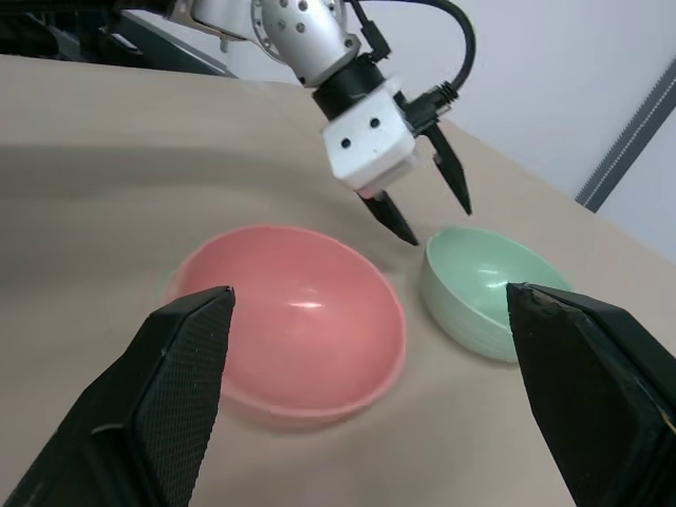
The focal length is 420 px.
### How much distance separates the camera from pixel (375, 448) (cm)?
23.3 centimetres

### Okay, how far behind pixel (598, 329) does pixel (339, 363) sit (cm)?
19.3 centimetres

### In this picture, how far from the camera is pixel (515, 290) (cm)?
9.7 centimetres

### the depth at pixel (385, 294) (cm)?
27.6 centimetres

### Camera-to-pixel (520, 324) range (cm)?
9.3 centimetres

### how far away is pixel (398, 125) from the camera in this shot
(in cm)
26.1 centimetres

